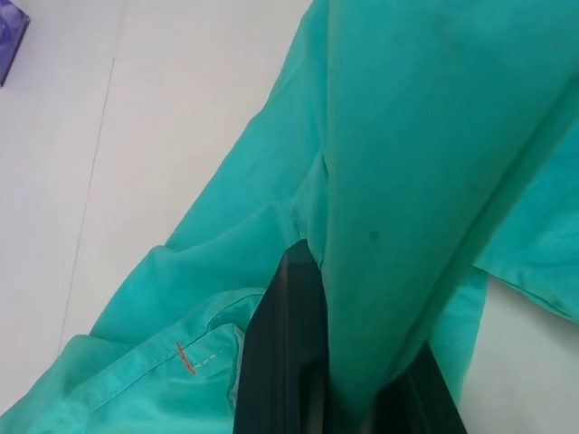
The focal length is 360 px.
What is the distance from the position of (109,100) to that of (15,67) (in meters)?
0.246

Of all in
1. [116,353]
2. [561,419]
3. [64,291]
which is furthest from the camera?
[64,291]

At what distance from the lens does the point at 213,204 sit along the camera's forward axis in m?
0.163

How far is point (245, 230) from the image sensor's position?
0.141m

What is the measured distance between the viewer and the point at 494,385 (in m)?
0.115

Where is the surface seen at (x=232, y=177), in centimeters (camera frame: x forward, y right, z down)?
(16.3, -2.6, -1.9)

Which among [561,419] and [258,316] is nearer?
[258,316]

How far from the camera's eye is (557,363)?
11.0cm

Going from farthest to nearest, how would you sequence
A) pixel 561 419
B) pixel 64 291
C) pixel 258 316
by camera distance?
pixel 64 291 → pixel 561 419 → pixel 258 316

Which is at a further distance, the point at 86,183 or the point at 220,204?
the point at 86,183

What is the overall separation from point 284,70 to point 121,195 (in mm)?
160

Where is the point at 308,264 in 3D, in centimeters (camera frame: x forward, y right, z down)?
(7.3, 0.4, 0.9)

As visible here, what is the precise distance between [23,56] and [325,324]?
0.559m

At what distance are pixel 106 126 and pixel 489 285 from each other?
30.4 cm

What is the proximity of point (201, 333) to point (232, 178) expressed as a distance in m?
0.069

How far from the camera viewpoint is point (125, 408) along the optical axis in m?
0.136

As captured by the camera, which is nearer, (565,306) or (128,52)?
(565,306)

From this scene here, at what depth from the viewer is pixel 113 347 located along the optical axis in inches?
6.04

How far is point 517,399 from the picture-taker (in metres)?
0.111

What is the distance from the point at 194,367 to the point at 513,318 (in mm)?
111

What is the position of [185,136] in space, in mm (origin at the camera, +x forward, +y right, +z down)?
(244, -72, -56)

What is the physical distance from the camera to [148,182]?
251 millimetres

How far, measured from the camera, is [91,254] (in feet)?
0.830
